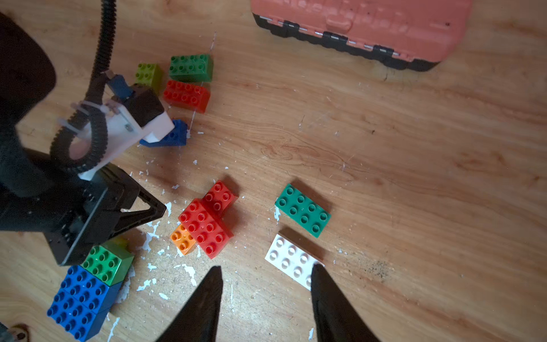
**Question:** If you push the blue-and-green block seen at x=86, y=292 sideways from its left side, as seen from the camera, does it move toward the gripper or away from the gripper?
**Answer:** toward the gripper

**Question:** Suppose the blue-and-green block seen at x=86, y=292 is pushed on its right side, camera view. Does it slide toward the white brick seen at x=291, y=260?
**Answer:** no

